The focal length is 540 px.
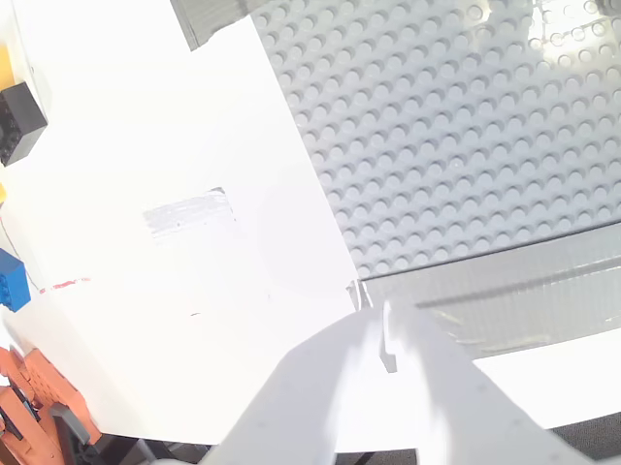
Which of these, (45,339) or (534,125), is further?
(45,339)

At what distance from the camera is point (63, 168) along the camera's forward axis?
0.804 ft

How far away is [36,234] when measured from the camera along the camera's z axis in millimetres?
274

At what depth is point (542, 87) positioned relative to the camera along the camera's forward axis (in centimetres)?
16.2

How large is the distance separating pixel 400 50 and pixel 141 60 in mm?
112

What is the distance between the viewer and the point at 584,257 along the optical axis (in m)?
0.180

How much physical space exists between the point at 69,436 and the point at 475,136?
35.2 centimetres

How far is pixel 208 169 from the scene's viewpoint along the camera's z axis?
0.218 m

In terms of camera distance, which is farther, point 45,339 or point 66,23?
point 45,339

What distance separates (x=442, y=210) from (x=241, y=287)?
101 mm

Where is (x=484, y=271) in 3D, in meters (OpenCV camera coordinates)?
(0.055, 0.023, 0.196)

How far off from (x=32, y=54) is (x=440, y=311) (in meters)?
0.240

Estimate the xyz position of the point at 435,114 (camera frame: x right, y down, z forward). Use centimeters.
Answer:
(3.3, -3.4, 17.9)

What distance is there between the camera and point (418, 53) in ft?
0.558

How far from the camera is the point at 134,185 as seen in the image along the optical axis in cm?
23.4

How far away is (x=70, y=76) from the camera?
0.221 m

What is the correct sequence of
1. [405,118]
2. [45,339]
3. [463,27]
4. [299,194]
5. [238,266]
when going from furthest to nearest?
[45,339] → [238,266] → [299,194] → [405,118] → [463,27]

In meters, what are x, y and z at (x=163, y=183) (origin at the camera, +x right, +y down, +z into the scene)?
(-0.080, -0.013, 0.228)

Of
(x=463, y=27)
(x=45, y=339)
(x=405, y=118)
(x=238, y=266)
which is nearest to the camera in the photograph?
(x=463, y=27)

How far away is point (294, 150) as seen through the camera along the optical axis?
202 millimetres

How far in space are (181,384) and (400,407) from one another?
0.128 metres

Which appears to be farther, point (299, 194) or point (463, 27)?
point (299, 194)
